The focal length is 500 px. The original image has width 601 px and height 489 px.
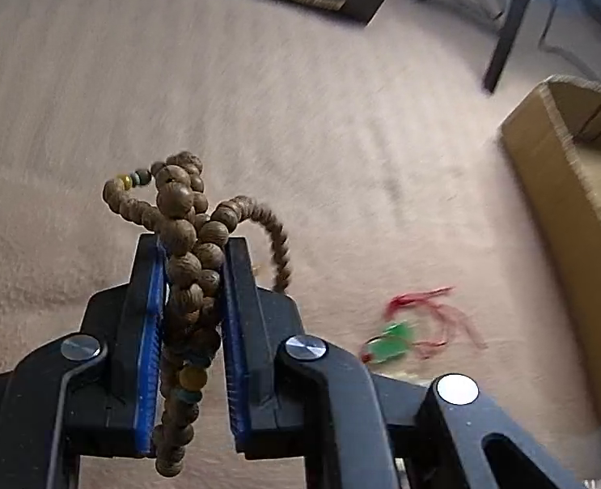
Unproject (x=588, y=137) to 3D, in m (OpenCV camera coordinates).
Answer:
(0.292, -0.084, 0.430)

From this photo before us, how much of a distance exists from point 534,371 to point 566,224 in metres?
0.103

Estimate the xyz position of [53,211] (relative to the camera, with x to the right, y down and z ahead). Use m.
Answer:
(-0.119, -0.013, 0.221)

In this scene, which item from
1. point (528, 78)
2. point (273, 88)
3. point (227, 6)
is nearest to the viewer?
point (273, 88)

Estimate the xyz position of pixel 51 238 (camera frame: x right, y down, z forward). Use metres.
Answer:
(-0.116, 0.001, 0.215)

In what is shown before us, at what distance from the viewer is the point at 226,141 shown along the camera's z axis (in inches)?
11.12

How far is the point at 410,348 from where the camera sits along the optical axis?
0.864 feet

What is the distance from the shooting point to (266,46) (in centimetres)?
33.7

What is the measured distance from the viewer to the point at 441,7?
0.473 meters

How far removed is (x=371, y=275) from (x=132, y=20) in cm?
22.9

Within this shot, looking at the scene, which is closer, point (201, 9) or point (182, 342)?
point (182, 342)

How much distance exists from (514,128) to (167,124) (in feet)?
0.869

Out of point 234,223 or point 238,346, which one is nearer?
point 238,346

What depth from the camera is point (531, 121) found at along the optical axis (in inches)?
13.47

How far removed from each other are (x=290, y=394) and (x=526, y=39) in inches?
22.63

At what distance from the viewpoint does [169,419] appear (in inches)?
4.25

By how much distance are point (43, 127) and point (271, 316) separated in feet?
0.679

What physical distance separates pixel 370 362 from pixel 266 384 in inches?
7.03

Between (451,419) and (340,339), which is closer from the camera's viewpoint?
(451,419)

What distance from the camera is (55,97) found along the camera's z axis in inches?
9.79

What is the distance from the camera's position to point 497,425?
0.071 meters

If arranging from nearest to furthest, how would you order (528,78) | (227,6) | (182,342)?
(182,342) < (227,6) < (528,78)

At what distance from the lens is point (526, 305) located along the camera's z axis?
31.0cm
